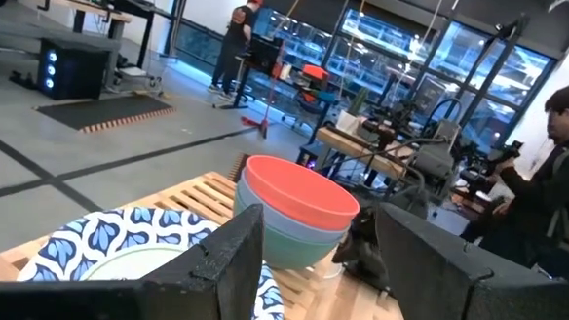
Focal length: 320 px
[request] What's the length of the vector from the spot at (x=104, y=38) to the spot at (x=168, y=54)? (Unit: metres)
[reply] About 2.17 m.
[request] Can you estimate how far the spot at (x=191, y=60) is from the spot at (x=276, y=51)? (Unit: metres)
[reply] ~1.75 m
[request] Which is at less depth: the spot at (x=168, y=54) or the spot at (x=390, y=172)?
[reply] That would be the spot at (x=390, y=172).
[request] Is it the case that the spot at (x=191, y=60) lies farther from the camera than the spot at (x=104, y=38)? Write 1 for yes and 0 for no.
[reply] 1
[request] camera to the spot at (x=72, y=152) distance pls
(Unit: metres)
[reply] The camera is 2.38 m from the spot at (x=72, y=152).
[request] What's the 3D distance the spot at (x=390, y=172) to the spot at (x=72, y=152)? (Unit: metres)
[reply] The distance is about 2.32 m.
